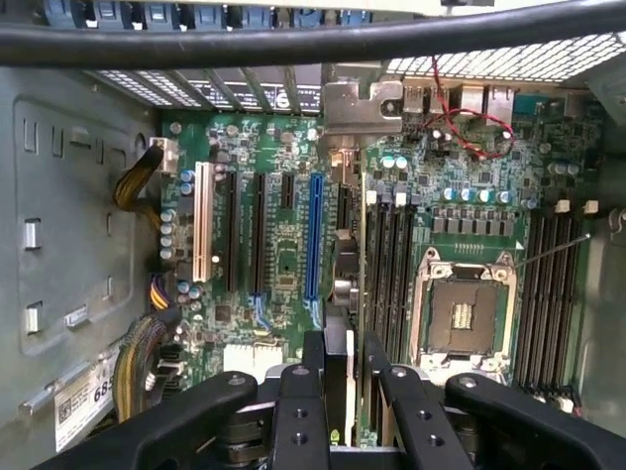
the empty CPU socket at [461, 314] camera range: 0.293 metres
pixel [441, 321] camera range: 0.292 metres
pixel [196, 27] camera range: 0.160 metres
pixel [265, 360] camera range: 0.291 metres
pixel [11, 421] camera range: 0.163 metres
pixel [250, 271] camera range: 0.291 metres
